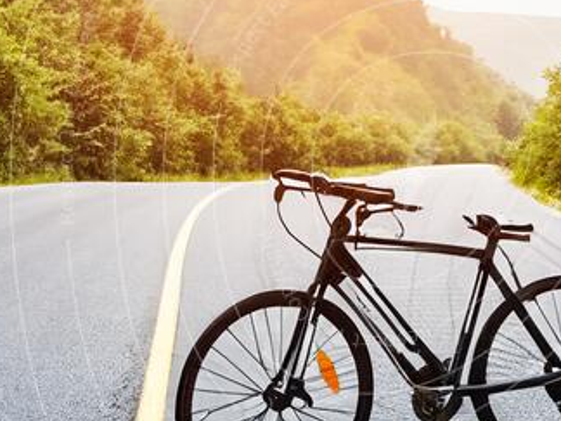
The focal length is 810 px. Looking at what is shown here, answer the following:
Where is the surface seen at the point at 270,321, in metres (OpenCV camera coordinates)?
(-0.02, 0.37, 2.78)

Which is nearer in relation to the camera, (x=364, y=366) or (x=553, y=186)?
(x=364, y=366)

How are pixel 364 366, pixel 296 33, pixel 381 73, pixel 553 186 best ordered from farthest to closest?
pixel 296 33, pixel 381 73, pixel 553 186, pixel 364 366

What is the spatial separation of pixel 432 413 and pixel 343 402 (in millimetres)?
312

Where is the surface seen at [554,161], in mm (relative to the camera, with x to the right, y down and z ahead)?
(7484, -1330, 21275)

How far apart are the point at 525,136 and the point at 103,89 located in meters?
19.2

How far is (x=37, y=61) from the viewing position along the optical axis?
30.2 metres

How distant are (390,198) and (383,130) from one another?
146ft

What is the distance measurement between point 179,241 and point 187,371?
268 inches

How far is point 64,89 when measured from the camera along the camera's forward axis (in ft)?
108

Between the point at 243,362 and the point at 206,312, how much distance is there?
246 cm

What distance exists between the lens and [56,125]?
2946 centimetres

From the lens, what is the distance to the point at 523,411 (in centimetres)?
317

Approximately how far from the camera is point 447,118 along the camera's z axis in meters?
51.0

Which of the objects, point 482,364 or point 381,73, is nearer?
point 482,364

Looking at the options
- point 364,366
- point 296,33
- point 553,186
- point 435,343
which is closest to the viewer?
point 364,366

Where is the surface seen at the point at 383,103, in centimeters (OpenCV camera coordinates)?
(616, -634, 4763)

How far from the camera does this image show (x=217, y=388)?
312cm

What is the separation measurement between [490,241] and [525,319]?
0.34 metres

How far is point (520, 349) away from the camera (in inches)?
118

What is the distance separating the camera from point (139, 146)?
126 ft

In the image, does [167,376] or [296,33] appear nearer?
[167,376]

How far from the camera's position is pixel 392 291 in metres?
5.96
